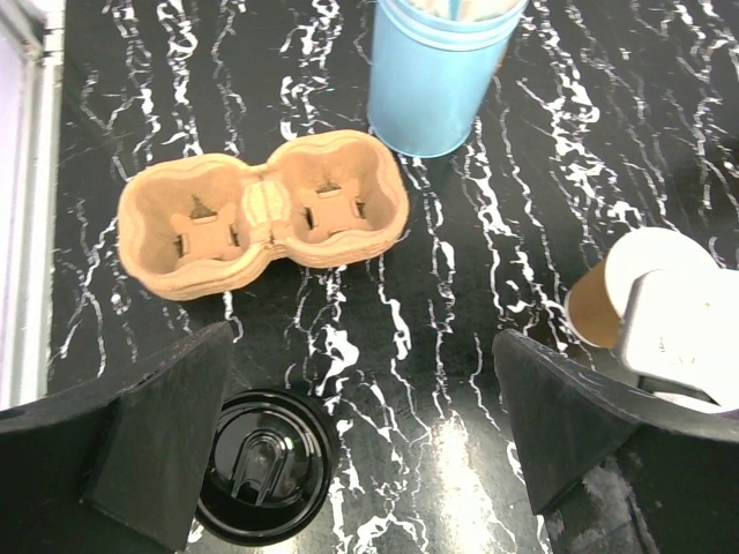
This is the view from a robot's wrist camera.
### From the camera's view, which of right or left makes the statement 'the tan pulp cup carrier at (x=206, y=219) lies to the ___ of the light-blue cup at (x=434, y=64)' true?
Left

### Which way would a fan aimed from the light-blue cup at (x=434, y=64) at the tan pulp cup carrier at (x=206, y=219) push the air, right or left as seen by the camera?
Left

